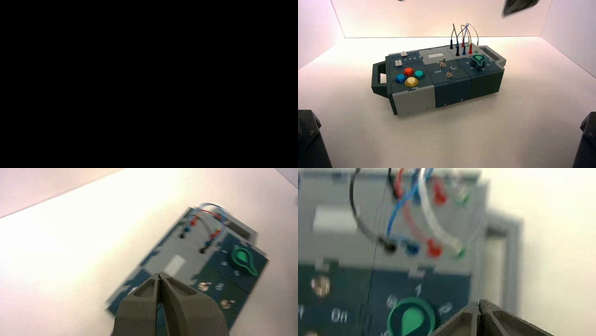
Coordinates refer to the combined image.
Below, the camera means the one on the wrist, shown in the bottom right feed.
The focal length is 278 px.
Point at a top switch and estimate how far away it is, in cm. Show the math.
Pixel: (321, 285)
Opposite edges: (320, 275), (320, 297)
Span in pixels = 297 - 275 = 22 px
True span ~ 2.2 cm
Depth = focal length * true span / span in pixels = 278 * 2.2 / 22 = 27.8 cm
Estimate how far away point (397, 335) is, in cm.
24.3
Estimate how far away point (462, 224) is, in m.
0.283
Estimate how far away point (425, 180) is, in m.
0.293
